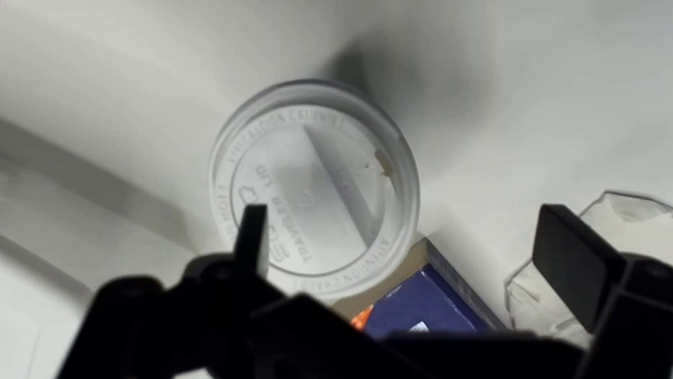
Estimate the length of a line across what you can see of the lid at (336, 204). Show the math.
Real size: about 8.9 cm
Edge pixels: (234, 115), (400, 260)
Size in the image = sqrt((400 - 234)^2 + (260 - 115)^2) = 220 px
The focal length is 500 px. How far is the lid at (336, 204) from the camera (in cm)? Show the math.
Distance from the camera = focal length * real size / size in the image = 500 * 8.9 / 220 = 20.2 cm
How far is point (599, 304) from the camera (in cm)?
12.8
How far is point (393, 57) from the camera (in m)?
0.299
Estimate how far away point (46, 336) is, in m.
0.228
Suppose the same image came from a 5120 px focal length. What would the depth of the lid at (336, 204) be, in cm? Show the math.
Distance from the camera = focal length * real size / size in the image = 5120 * 8.9 / 220 = 207.1 cm
